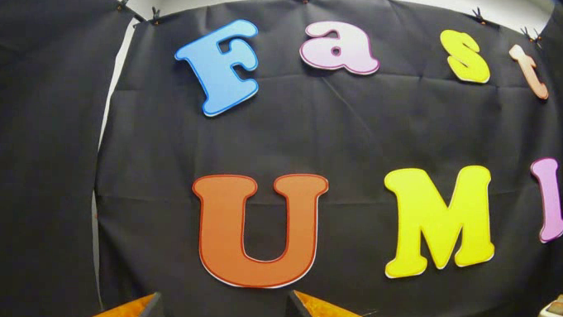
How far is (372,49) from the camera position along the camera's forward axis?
65.5cm

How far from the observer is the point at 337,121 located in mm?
608

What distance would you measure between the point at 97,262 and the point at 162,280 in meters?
0.193

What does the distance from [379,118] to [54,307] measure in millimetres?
906

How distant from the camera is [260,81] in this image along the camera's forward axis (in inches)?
25.95

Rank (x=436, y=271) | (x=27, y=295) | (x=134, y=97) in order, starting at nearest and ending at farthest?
(x=27, y=295) < (x=436, y=271) < (x=134, y=97)

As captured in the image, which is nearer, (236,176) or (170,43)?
(236,176)

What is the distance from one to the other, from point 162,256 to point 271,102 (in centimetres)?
48.8

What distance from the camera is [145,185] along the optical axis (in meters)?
0.564

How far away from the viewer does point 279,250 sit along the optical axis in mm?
529

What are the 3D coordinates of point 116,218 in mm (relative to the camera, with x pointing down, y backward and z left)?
(159, -521, 386)

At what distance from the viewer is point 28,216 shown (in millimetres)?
340

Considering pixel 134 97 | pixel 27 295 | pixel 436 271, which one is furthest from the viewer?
pixel 134 97

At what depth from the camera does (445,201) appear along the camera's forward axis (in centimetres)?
52.8

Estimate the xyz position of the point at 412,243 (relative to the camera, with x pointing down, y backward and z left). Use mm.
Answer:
(202, -508, -299)

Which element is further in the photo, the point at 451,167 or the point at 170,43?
the point at 170,43

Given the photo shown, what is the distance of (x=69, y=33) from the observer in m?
0.463

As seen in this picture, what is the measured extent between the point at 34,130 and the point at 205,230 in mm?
478

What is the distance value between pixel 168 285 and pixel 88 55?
715 millimetres

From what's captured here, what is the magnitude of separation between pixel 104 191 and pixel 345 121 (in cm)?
61.5

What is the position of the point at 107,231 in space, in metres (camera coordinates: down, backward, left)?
(0.194, -0.507, 0.412)

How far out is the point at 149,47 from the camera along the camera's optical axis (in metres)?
0.714
